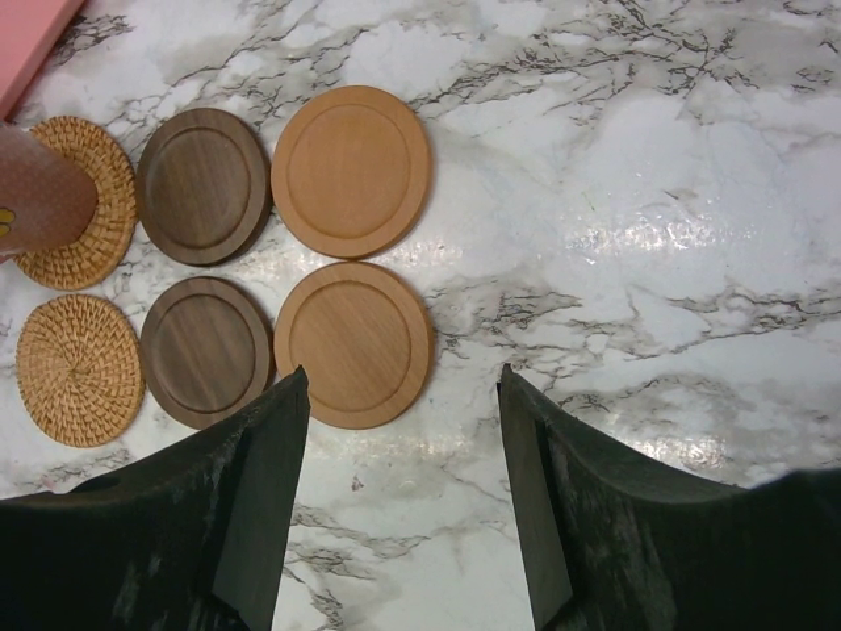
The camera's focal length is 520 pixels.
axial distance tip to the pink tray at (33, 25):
26.5 centimetres.
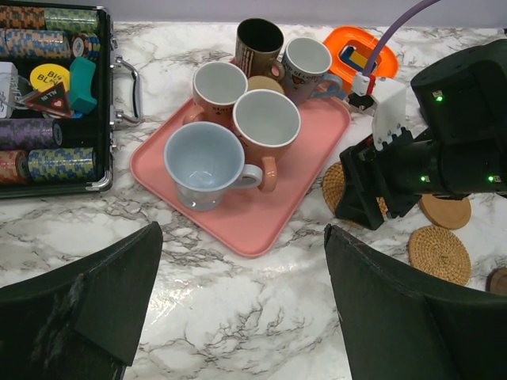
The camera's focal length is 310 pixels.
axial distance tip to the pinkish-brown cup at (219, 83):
28.7 centimetres.
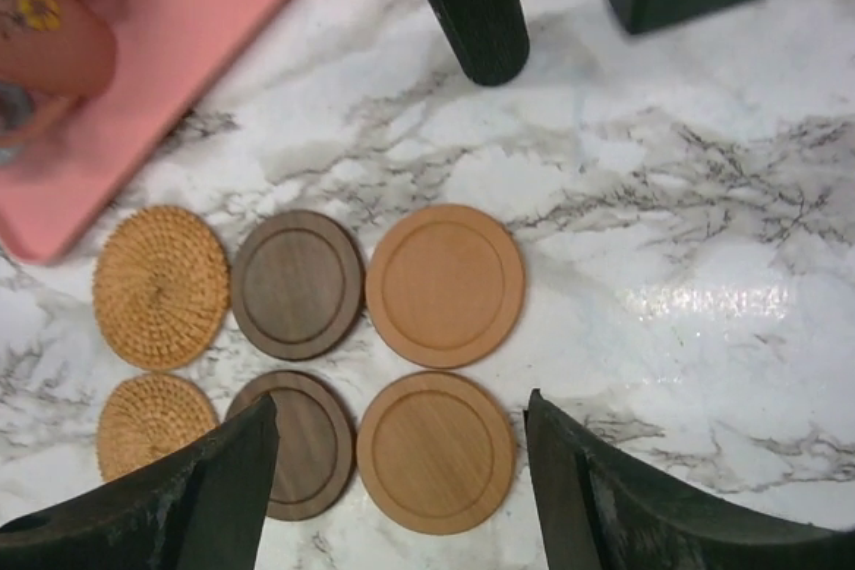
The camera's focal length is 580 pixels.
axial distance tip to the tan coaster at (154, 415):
12.1 centimetres.
